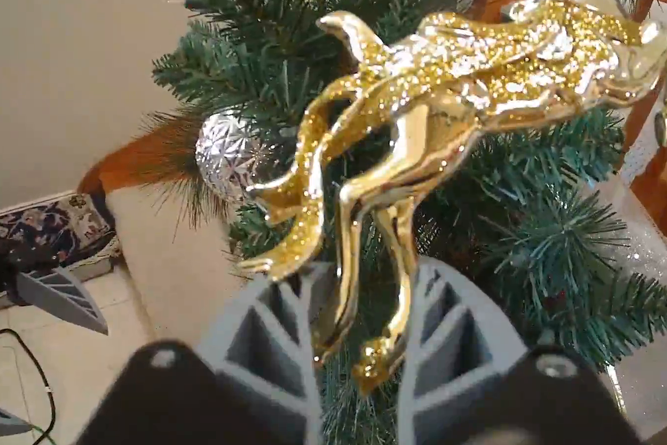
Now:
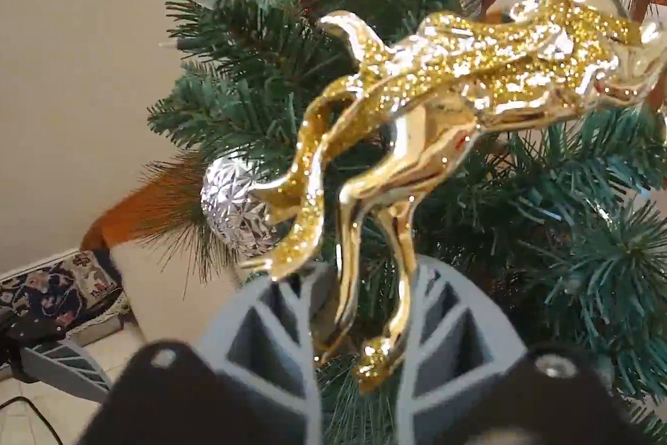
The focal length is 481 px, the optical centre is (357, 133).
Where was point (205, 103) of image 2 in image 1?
[206, 63]
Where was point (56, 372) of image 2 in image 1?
[48, 298]
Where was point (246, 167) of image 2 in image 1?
[239, 125]
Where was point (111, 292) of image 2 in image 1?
[104, 235]
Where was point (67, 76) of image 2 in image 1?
[76, 20]
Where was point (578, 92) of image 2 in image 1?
moved
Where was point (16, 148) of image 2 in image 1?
[21, 87]
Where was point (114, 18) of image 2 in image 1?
out of view
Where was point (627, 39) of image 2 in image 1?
moved
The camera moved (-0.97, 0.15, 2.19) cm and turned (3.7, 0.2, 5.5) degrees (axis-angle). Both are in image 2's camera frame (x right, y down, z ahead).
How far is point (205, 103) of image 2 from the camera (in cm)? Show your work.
In image 1: (206, 63)
Lens distortion: small
Without the rotation = (206, 63) rotated by (-3.7, -0.2, -5.5) degrees = (201, 109)
Shift in y = 109 - 103 = 6 px, too small to triangulate
Depth by eye ≈ 23.6 cm
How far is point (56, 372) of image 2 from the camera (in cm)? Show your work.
In image 1: (48, 298)
Lens distortion: too large to triangulate
Depth by eye ≈ 27.2 cm
